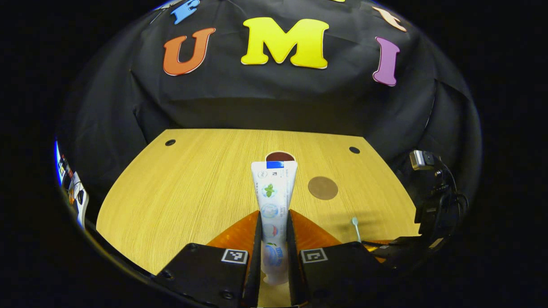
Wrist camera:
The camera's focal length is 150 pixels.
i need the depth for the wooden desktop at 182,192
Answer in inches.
12.7 inches
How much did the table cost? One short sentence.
I can't tell the table's price from the photo.
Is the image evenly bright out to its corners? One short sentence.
No, the corners are black around a rounded fisheye view.
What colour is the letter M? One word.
Yellow
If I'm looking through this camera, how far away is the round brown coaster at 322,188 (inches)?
15.0 inches
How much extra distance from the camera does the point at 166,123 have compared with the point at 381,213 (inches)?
12.0 inches
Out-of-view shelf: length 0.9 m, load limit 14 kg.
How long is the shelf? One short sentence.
The shelf is 0.9 m long.
